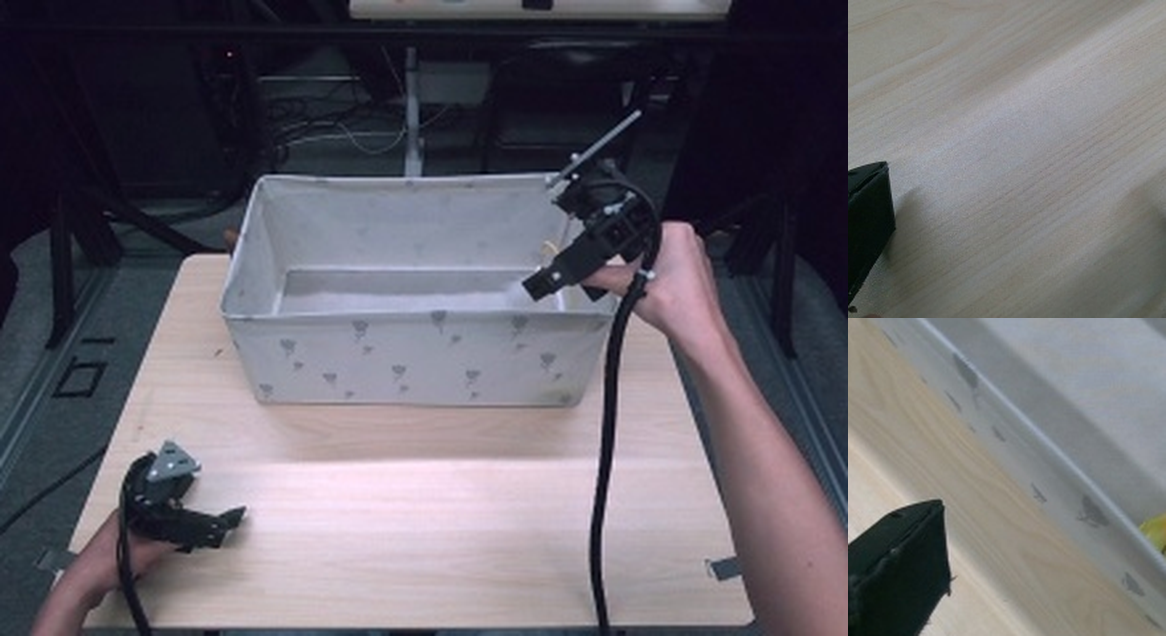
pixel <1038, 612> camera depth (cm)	36.0
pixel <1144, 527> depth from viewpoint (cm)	32.5
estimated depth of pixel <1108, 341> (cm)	41.7
